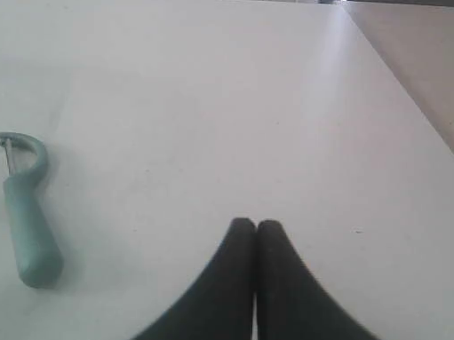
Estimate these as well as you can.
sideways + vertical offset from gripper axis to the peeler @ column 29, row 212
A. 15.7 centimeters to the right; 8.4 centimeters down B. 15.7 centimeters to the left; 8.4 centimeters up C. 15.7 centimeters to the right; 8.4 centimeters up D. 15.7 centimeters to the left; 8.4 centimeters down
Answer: D
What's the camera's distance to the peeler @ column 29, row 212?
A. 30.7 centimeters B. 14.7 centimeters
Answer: A
